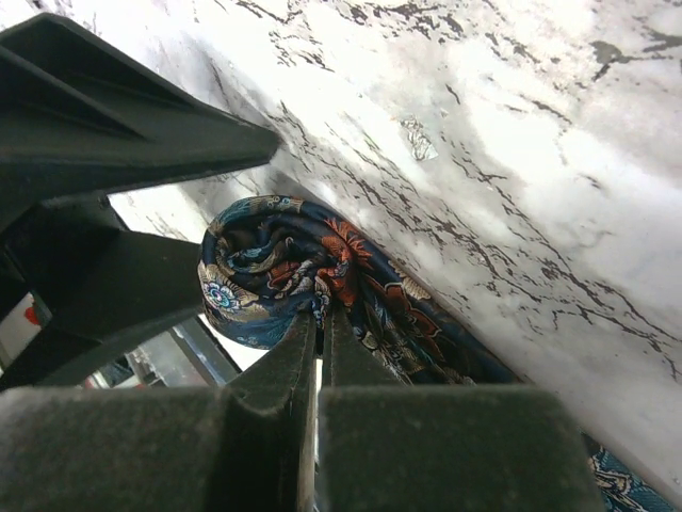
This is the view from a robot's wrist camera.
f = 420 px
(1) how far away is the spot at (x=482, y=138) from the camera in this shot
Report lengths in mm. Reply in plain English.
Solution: Roughly 89 mm.
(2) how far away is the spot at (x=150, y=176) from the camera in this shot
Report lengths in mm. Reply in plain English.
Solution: Roughly 120 mm.
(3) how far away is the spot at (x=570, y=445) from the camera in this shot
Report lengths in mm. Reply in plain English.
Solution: Roughly 31 mm.
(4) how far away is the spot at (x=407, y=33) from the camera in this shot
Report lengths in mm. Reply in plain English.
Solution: Roughly 90 mm.
